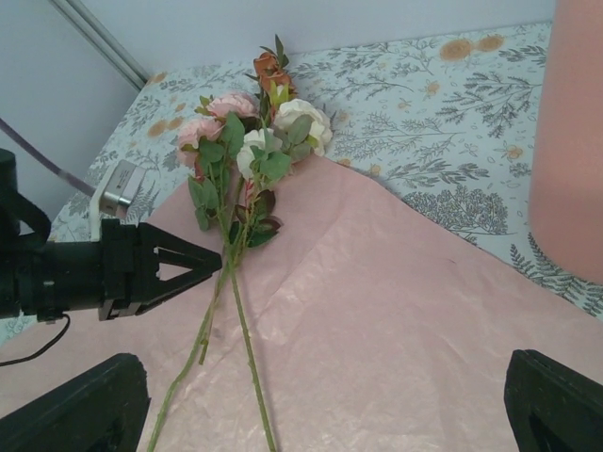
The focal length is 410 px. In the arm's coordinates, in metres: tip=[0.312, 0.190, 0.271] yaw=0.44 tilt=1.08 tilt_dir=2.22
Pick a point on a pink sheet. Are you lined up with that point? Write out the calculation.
Pink sheet: at (394, 314)
Spot straight below the gripper: below the image
Error right in the image ≈ -0.042 m
Error up in the image ≈ 0.118 m
Image right, in the arm's axes = (cos(yaw), sin(yaw)) = (cos(0.44), sin(0.44)) = (0.905, 0.426)
Image up, in the arm's axes = (-sin(yaw), cos(yaw)) = (-0.426, 0.905)
Move = error right × image right + error up × image up = -0.042 × (0.905, 0.426) + 0.118 × (-0.426, 0.905) = (-0.088, 0.089) m
New position = tip + move = (0.312, 0.190) + (-0.088, 0.089) = (0.224, 0.279) m
Distance to move = √((-0.088)² + 0.089²) = 0.125 m
Lined up (within 0.02 m)? 0.125 ≥ 0.02, so no
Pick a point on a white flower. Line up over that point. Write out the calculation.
White flower: at (294, 108)
Spot straight below the gripper: below the image
Error right in the image ≈ -0.123 m
Error up in the image ≈ 0.364 m
Image right, in the arm's axes = (cos(yaw), sin(yaw)) = (cos(0.44), sin(0.44)) = (0.905, 0.426)
Image up, in the arm's axes = (-sin(yaw), cos(yaw)) = (-0.426, 0.905)
Move = error right × image right + error up × image up = -0.123 × (0.905, 0.426) + 0.364 × (-0.426, 0.905) = (-0.266, 0.277) m
New position = tip + move = (0.312, 0.190) + (-0.266, 0.277) = (0.046, 0.467) m
Distance to move = √((-0.266)² + 0.277²) = 0.384 m
Lined up before the move (within 0.02 m)? 0.384 ≥ 0.02, so no
